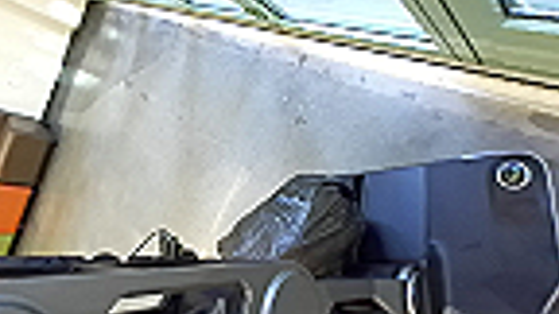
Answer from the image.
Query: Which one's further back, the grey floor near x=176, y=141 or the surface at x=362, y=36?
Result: grey floor near x=176, y=141
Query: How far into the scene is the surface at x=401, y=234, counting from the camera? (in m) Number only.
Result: 0.82
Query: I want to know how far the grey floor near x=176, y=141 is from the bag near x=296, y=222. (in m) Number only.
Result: 1.51
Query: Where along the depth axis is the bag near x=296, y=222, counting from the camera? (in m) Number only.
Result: 0.72
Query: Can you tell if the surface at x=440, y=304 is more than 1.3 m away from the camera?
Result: No.
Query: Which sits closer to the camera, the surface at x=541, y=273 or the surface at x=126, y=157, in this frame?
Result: surface at x=541, y=273
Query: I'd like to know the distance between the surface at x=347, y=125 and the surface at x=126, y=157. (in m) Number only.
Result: 1.78
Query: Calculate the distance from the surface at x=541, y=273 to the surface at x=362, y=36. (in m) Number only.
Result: 0.89
